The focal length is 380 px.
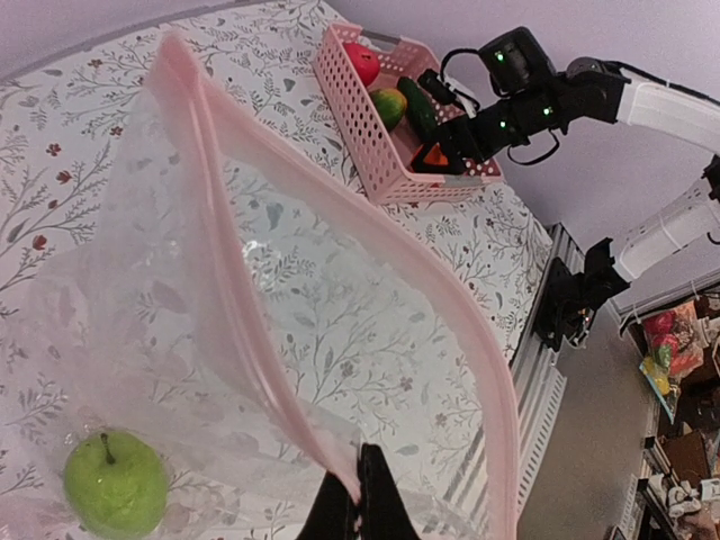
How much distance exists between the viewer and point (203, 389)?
0.302 m

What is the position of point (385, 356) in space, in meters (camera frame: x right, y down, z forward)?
(0.031, 0.099, 0.409)

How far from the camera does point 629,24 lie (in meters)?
0.438

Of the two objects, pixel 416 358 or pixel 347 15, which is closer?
pixel 416 358

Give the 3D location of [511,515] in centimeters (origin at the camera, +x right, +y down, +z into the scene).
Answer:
(19.8, 32.1, 39.2)

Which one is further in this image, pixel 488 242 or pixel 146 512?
pixel 488 242

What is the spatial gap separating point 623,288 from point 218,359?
0.571 meters

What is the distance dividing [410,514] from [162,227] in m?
0.381

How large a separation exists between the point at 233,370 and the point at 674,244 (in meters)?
0.587

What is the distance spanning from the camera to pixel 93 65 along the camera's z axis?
0.358 m

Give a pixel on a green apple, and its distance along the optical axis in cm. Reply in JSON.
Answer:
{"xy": [116, 485], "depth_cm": 18.2}

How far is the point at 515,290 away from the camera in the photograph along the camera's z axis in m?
0.572

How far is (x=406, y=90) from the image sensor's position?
595 mm

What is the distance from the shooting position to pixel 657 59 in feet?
1.454

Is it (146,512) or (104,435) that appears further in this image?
(104,435)

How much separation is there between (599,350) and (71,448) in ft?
2.723

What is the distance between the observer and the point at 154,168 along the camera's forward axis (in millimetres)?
345

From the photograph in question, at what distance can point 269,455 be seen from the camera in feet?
0.999
